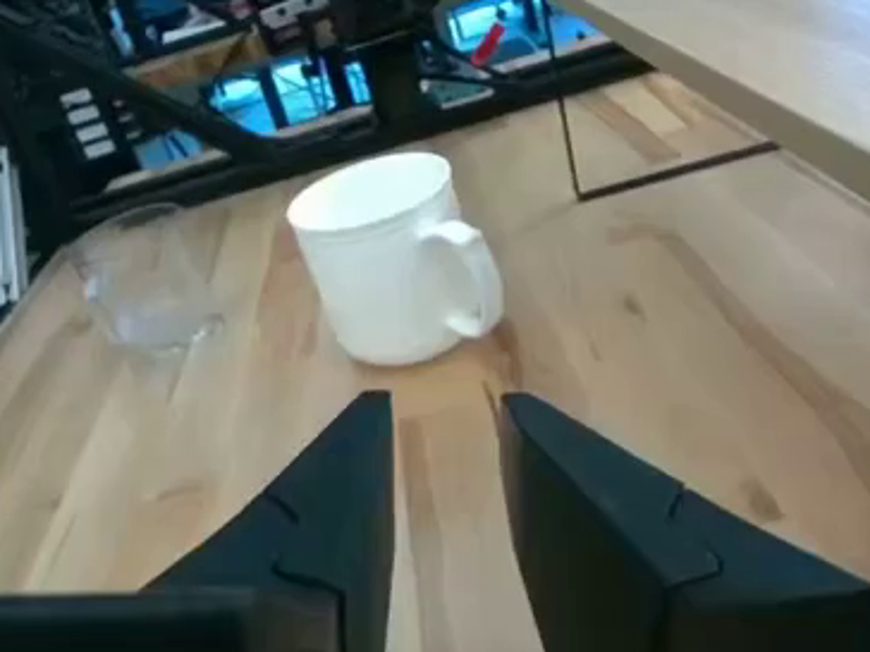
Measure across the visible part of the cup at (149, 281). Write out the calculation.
True size ≈ 9.1 cm
Edge pixels: (89, 303), (197, 265)
Apparent size = √((197 − 89)² + (303 − 265)²) = 114 px
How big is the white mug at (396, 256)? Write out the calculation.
True size ≈ 11.2 cm
Edge pixels: (356, 162), (437, 351)
Apparent size = √((437 − 356)² + (351 − 162)²) = 206 px
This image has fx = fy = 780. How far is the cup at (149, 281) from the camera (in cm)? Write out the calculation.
Depth = focal length × true size ÷ apparent size = 780 × 9.1 ÷ 114 = 62.3 cm
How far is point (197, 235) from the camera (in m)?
0.69
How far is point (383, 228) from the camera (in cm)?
36.1
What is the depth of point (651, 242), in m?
0.46
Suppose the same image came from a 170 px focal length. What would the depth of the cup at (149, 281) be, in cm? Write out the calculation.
Depth = focal length × true size ÷ apparent size = 170 × 9.1 ÷ 114 = 13.6 cm
